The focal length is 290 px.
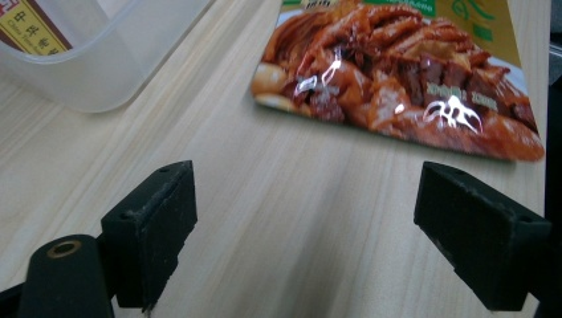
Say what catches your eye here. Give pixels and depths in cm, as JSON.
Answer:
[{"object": "pouch", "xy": [396, 72], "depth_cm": 16.4}, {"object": "box", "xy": [29, 25], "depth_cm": 13.1}]

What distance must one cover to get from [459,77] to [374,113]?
2.21 inches

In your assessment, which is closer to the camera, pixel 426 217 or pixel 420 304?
pixel 426 217

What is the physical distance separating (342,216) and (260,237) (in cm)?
4.2

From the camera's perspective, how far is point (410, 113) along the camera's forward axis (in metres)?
0.157

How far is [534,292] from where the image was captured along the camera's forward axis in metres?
0.064

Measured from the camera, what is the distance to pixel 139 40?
140 mm

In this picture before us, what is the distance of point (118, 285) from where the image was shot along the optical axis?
2.55 inches

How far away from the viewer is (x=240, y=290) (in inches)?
5.04

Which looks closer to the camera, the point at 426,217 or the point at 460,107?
the point at 426,217

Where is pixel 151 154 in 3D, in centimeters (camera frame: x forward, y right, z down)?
(15.2, -6.9, -0.3)

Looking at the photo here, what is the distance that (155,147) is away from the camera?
154mm

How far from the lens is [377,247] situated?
0.457 feet

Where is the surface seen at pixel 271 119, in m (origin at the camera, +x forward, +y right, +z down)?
(0.165, -0.006, -0.023)

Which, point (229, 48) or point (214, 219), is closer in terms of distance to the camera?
point (214, 219)

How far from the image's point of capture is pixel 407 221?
14.5 cm

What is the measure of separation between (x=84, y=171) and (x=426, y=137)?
0.181m
